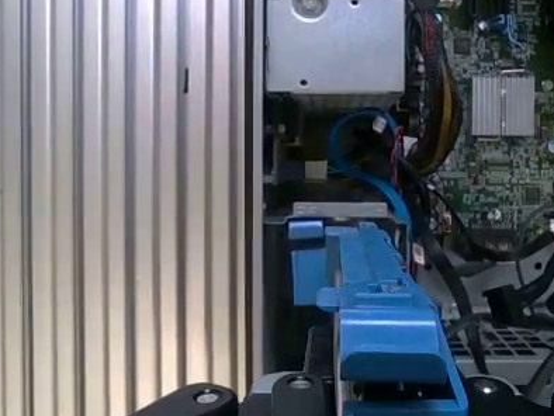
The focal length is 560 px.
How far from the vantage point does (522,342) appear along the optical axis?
34.2 cm

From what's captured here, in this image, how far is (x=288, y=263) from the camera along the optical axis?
0.279 m

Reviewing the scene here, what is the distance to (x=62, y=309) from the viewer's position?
445 millimetres

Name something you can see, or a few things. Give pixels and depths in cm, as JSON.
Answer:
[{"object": "blue carrier", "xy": [384, 384], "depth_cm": 10.9}]

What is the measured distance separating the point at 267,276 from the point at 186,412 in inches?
6.86

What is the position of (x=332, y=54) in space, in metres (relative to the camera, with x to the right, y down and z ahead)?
(0.025, -0.069, 0.245)

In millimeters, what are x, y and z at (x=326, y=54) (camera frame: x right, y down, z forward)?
(22, -69, 245)

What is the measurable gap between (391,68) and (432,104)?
77mm

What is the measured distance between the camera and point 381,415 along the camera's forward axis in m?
0.102

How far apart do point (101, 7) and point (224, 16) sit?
9.4 cm

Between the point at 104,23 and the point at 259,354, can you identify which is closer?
the point at 259,354

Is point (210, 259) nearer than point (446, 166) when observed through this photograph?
No

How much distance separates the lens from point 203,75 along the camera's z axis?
42.3 centimetres

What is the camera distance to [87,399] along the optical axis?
1.475 ft

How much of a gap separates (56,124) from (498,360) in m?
0.354

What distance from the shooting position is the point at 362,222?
25.3 centimetres

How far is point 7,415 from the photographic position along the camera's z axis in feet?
1.500

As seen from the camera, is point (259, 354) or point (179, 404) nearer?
point (179, 404)
